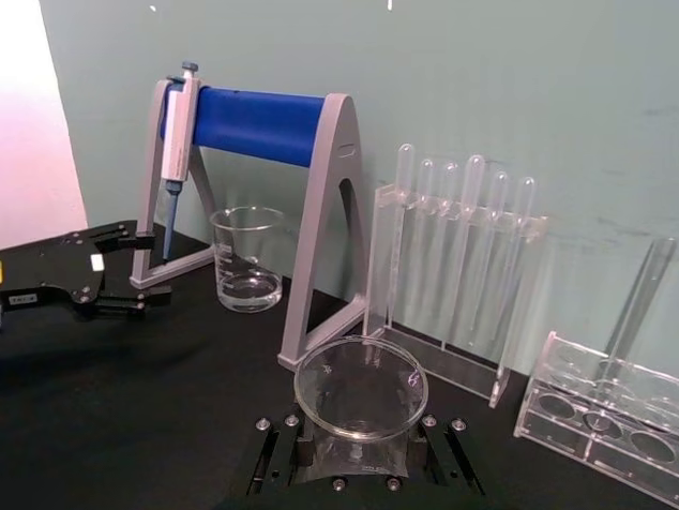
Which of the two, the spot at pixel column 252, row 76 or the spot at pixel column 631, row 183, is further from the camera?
The farther one is the spot at pixel column 252, row 76.
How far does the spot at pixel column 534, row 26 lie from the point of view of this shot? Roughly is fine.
Its depth is about 0.35 m.
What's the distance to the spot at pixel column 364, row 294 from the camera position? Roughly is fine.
Close to 0.54 m.
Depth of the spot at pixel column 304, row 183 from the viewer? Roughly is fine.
Looks like 0.57 m.
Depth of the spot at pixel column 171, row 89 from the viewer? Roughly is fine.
Roughly 0.48 m.
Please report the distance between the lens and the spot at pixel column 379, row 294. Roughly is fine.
0.48 m or so.
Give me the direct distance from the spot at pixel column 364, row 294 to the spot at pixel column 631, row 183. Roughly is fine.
I get 0.31 m.
